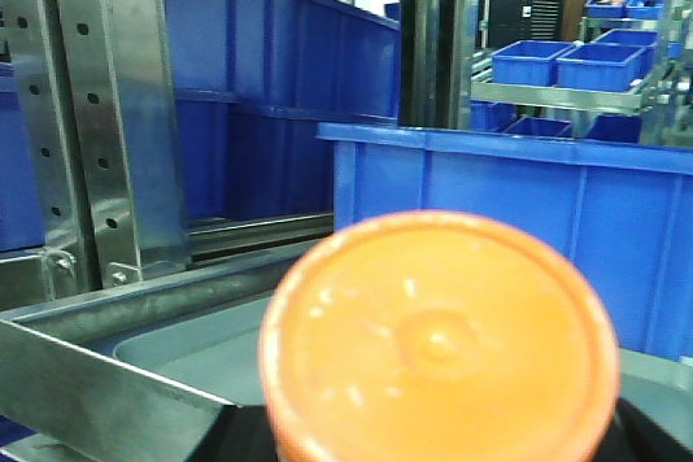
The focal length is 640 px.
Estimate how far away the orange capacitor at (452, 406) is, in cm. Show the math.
Real span ≈ 4.5 cm
Edge pixels: (266, 406), (614, 406)
Apparent span = 614 − 266 = 348 px
Depth = focal length × real span ÷ apparent span = 640 × 4.5 ÷ 348 = 8.3 cm
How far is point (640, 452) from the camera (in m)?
0.097
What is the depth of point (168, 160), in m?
0.530
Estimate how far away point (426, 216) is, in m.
0.102
